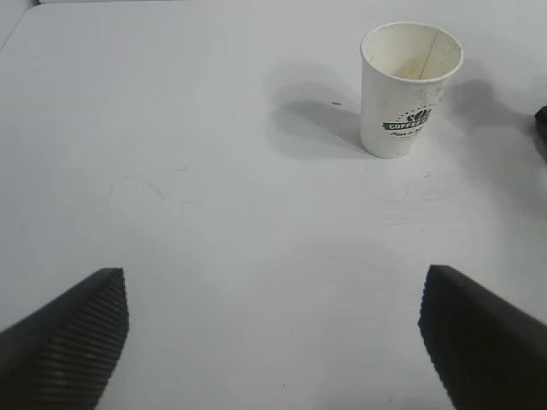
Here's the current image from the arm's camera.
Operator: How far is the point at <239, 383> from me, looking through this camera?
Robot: 33.8 cm.
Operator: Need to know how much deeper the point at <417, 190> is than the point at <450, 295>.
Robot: 33.3 cm.
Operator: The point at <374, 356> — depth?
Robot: 34.7 cm.
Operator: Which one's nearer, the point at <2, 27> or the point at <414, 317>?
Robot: The point at <414, 317>.
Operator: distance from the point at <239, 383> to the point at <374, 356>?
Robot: 10.7 cm.
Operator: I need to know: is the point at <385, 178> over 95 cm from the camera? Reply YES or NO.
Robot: NO.
